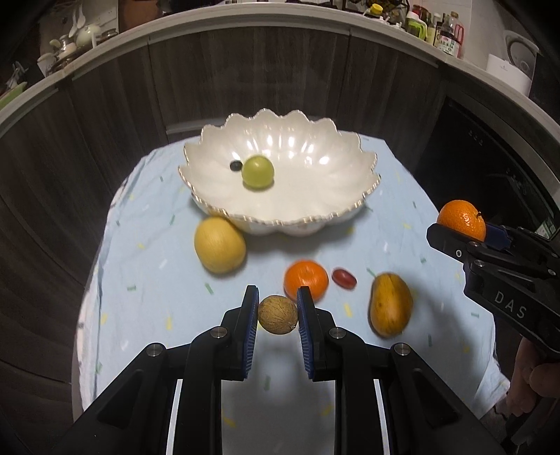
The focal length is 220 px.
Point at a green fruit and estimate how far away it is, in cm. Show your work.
Position in the image: (259, 172)
Opposite edges: (241, 172), (274, 172)
Span in the image = 274 − 241 = 33 px
True span ≈ 4.7 cm
Distance = focal length × true span / span in the image = 220 × 4.7 / 33 = 31.3 cm
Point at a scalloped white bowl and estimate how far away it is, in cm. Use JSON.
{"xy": [217, 147], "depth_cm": 33.1}
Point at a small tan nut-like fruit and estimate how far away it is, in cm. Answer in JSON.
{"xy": [278, 315], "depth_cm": 10.6}
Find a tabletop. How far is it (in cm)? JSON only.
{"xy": [147, 245], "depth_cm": 25.1}
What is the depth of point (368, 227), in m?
0.29
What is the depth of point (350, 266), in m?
0.25
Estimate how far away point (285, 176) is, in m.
0.34
